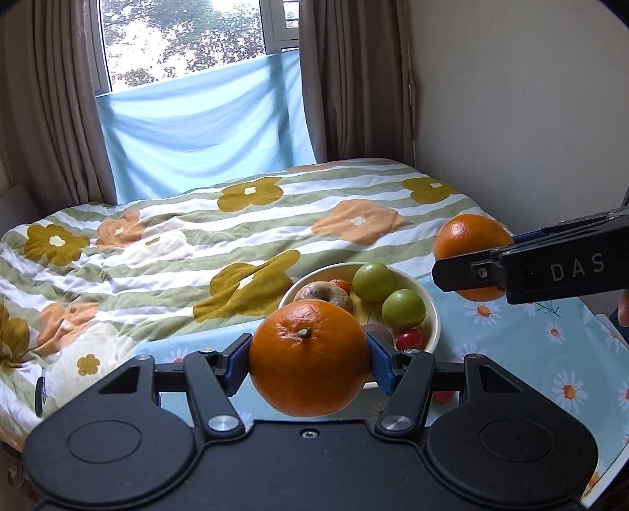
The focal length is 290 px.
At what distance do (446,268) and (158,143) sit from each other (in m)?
1.59

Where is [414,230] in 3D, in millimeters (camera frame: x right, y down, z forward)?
(317, -126, 841)

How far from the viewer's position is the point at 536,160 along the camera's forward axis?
0.71 meters

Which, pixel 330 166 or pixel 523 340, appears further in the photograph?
pixel 330 166

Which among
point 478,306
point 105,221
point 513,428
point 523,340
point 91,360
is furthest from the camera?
point 105,221

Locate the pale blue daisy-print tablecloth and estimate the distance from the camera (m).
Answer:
[523, 354], 0.299 m

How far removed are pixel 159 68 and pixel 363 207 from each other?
4.302 feet

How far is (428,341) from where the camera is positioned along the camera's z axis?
31.4 centimetres

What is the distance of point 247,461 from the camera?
50mm

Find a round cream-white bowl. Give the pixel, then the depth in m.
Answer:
(431, 311), 0.342 m

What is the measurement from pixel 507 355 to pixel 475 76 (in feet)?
3.57

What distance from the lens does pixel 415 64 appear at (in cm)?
111.7

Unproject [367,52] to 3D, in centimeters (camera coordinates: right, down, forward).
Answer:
(28.2, -107.5, 112.0)

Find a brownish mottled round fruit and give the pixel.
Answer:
[322, 293]

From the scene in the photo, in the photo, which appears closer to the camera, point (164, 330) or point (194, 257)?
point (164, 330)

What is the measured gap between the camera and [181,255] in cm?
87.2

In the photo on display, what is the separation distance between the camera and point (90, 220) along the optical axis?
1.08 m

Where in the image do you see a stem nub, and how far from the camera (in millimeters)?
[303, 333], 118 millimeters

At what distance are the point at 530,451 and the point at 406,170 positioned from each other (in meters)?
1.37

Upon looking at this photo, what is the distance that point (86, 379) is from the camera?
0.50 metres

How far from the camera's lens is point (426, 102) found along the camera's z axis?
116.9 cm
